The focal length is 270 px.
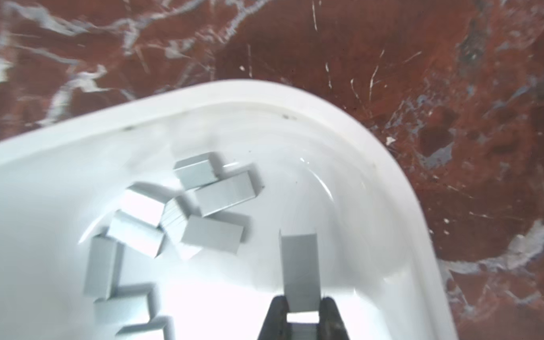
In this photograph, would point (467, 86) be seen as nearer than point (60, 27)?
Yes

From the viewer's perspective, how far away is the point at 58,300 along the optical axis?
0.449ft

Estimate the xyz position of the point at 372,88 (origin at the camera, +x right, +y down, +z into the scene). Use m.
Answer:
(0.051, -0.038, 0.129)

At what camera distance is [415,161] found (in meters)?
0.128

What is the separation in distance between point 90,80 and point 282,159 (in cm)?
10.6

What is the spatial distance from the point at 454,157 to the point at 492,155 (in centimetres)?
1.9

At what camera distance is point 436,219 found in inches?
5.01

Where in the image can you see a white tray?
[258,89]

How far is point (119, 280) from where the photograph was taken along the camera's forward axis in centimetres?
14.4

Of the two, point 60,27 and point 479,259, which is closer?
point 479,259

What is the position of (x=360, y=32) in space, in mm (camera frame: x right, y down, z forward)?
(45, -65, 129)

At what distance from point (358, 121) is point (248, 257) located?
8.4 cm

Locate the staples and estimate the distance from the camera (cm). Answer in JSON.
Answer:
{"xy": [175, 221], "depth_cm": 13.6}

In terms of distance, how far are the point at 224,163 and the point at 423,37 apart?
0.115 metres

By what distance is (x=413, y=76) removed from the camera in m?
0.126

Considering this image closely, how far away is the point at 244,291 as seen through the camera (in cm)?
13.8

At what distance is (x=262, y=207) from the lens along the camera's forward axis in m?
0.134

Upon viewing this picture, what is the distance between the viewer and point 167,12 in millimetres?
140
